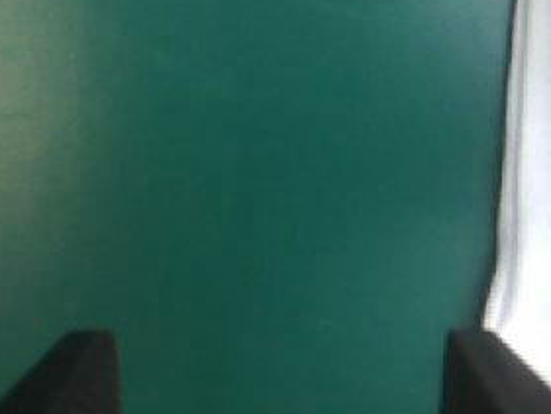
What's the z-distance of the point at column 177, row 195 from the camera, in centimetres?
Around 18.0 cm.
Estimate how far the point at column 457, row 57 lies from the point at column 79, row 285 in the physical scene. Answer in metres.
Around 0.083 m.
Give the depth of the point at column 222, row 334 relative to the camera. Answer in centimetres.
Around 18.8 cm.
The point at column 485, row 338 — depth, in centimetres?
Around 11.5 cm.
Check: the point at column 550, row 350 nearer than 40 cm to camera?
Yes.
